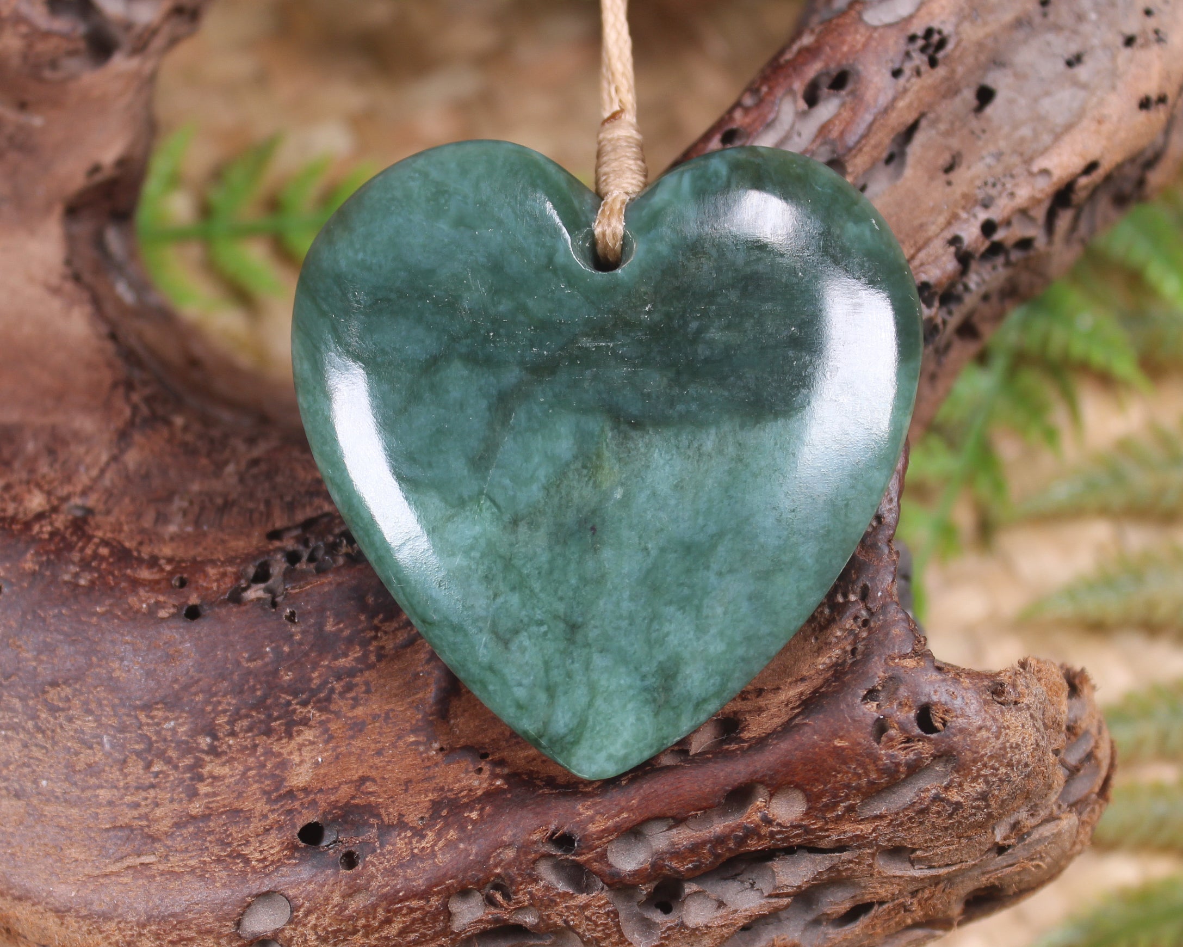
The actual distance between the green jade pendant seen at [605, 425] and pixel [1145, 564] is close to eighty-three millimetres.
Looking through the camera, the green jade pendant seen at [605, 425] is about one hundred nineteen millimetres away.
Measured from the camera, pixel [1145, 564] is one hundred seventy-seven millimetres away.
